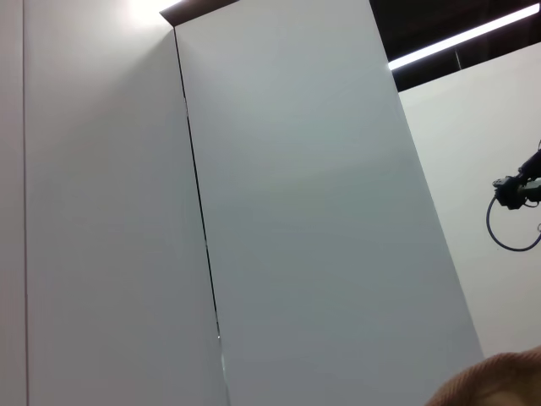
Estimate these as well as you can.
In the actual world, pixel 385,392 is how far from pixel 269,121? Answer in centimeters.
roughly 50.3 cm
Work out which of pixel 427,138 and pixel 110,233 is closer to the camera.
Pixel 110,233 sits closer.
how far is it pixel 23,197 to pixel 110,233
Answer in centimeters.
That's roughly 14.5 cm.
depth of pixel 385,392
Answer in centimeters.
About 76.6 cm from the camera.
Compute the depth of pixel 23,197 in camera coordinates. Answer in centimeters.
Estimated at 55.2 cm.
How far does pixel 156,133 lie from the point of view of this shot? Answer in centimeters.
Roughly 88.3 cm.
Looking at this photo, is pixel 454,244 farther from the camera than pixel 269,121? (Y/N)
Y
